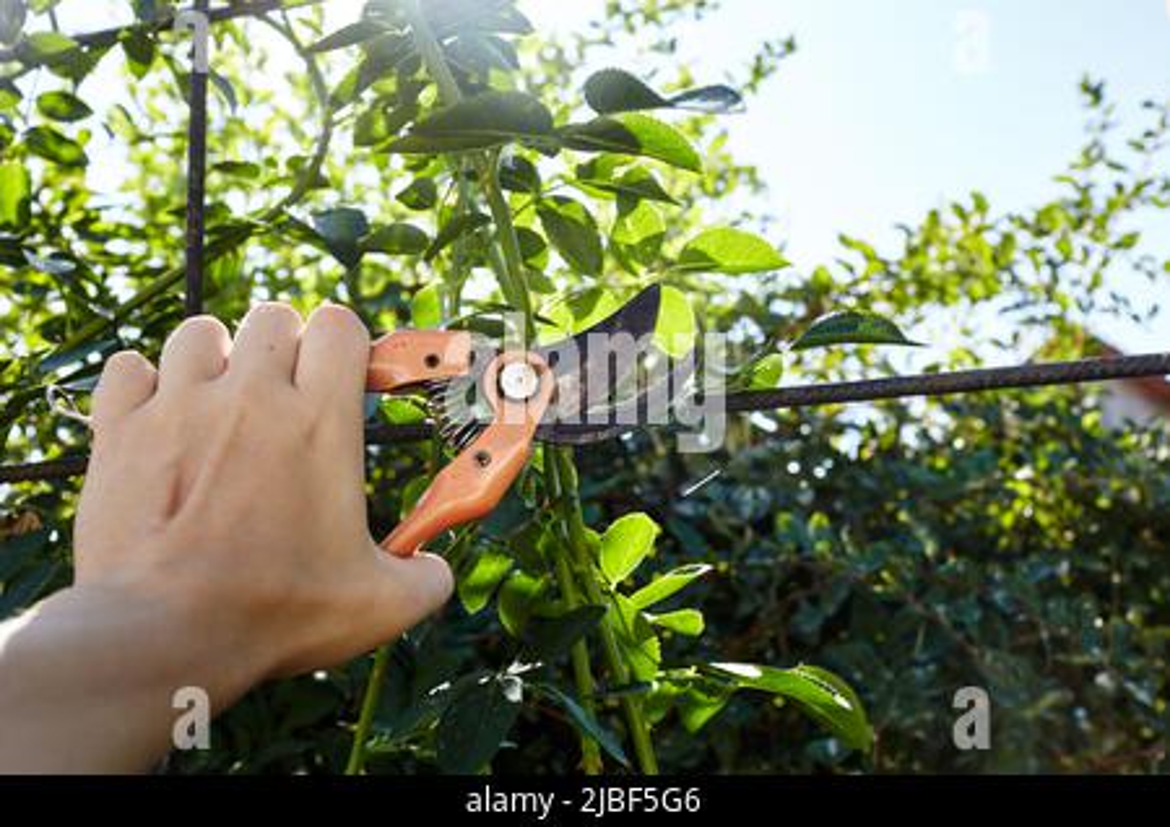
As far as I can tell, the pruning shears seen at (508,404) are 36.3 in from the camera.
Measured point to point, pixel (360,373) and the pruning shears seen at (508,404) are 2.5 in apart.
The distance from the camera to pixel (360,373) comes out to 35.0 in.
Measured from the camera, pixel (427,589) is 35.1 in away.
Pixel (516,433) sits 36.0 in from the camera.
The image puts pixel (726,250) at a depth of 43.4 in.
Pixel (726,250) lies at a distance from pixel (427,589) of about 11.1 in.
